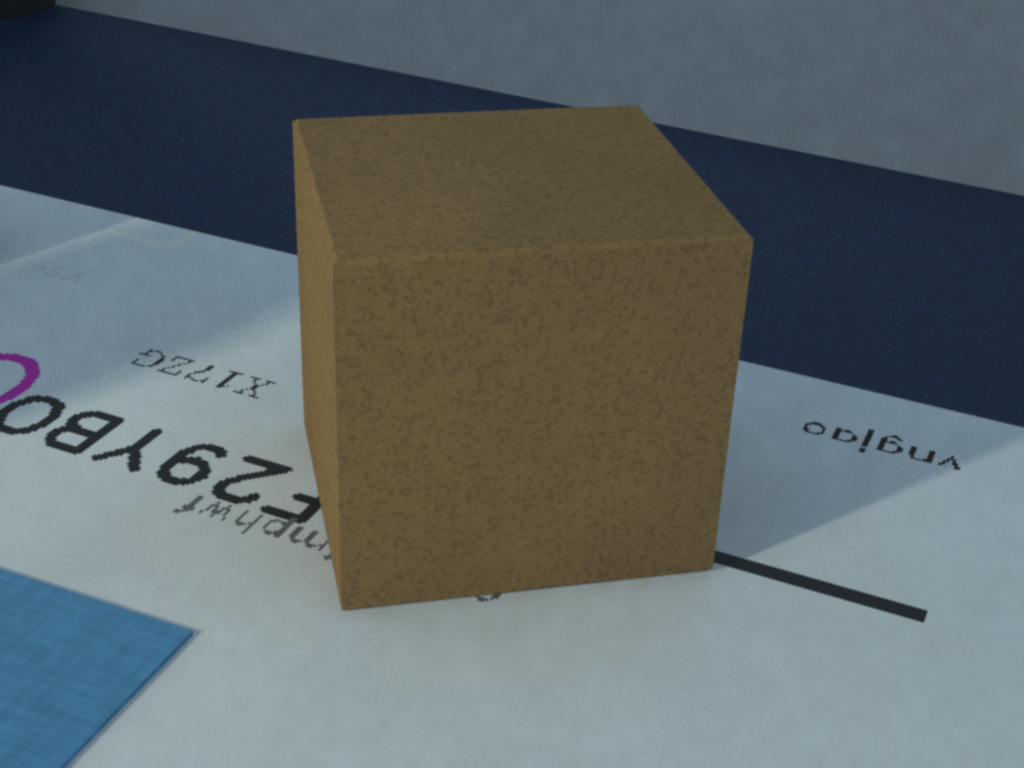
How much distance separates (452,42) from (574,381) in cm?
284.8

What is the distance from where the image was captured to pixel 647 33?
282.1 cm

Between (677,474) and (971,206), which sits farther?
(971,206)

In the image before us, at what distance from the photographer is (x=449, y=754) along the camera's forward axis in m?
0.238

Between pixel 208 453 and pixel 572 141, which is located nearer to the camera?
pixel 572 141

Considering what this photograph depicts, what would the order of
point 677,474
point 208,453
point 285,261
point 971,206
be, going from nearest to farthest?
point 677,474, point 208,453, point 285,261, point 971,206

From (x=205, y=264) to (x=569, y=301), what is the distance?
169mm

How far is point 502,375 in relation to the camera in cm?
25.0

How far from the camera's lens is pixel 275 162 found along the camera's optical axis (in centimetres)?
264.9

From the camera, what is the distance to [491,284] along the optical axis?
241mm

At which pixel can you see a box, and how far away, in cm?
(513,349), 24.8 cm

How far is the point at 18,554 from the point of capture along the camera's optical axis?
279 millimetres

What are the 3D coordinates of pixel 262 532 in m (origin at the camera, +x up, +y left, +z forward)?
(-0.028, 0.048, 0.288)

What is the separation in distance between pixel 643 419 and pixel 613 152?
5.2 centimetres

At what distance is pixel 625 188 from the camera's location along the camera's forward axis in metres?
0.263

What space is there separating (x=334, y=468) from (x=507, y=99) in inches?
109.57

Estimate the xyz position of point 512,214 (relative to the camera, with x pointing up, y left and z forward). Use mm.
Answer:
(28, 0, 252)

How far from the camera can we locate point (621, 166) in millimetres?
272
